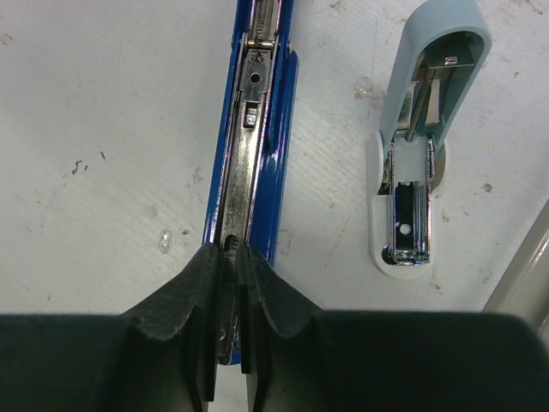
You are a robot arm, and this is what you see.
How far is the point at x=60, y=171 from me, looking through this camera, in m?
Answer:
0.189 metres
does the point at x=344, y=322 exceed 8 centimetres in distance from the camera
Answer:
no
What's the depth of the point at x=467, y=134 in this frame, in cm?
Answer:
17.8 centimetres
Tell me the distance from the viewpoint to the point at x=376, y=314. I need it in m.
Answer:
0.035 metres
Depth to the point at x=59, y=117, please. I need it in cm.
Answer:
18.8 centimetres
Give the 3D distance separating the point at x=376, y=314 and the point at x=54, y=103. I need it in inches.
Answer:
8.2 inches
